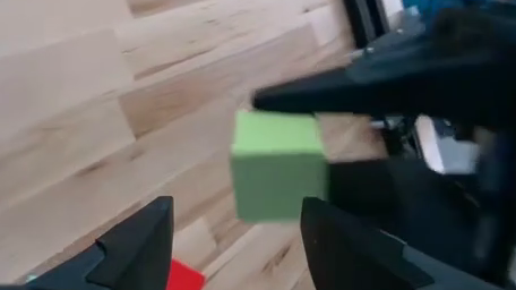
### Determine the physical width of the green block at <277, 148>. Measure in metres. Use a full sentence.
The green block at <277, 148> is roughly 0.031 metres across.

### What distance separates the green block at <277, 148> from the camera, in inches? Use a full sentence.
From where the picture was taken, the green block at <277, 148> is about 4.8 inches away.

